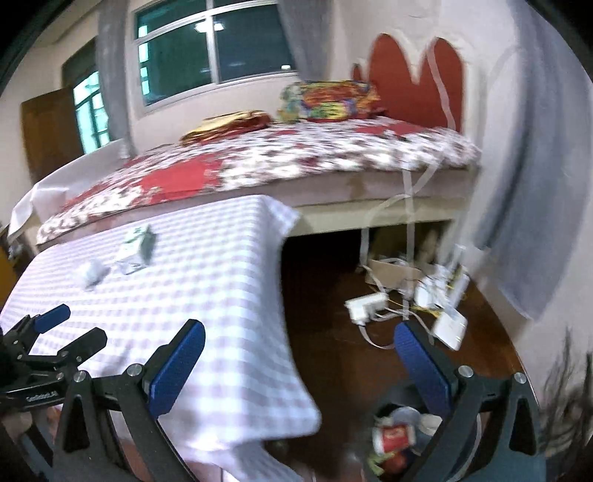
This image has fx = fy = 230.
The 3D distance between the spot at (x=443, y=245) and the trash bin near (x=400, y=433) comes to 29.5 inches.
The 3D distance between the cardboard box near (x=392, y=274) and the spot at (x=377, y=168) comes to 15.6 inches.
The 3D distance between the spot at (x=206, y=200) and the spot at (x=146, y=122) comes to 79.0 inches.
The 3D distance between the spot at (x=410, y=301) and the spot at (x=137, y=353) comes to 32.0 inches.
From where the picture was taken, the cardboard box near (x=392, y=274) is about 30.4 inches away.
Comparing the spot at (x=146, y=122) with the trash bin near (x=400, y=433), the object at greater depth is the spot at (x=146, y=122).
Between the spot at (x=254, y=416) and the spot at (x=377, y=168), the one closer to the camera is the spot at (x=254, y=416).
